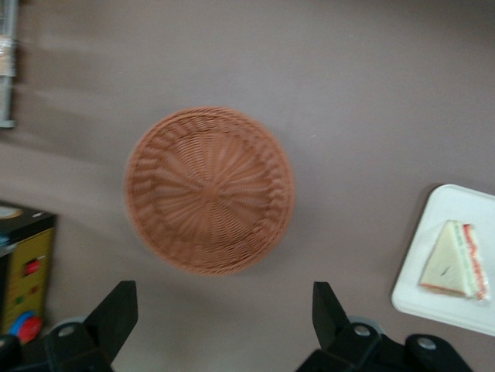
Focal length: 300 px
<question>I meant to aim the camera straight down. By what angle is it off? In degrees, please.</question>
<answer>9</answer>
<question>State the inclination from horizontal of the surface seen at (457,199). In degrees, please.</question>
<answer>0</answer>
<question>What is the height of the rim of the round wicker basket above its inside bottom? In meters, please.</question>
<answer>0.045</answer>
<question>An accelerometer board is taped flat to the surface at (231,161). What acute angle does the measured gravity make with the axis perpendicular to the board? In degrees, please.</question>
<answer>1</answer>
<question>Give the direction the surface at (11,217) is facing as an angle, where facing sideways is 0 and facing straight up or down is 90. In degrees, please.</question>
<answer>0</answer>
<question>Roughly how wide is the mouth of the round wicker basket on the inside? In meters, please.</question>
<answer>0.276</answer>
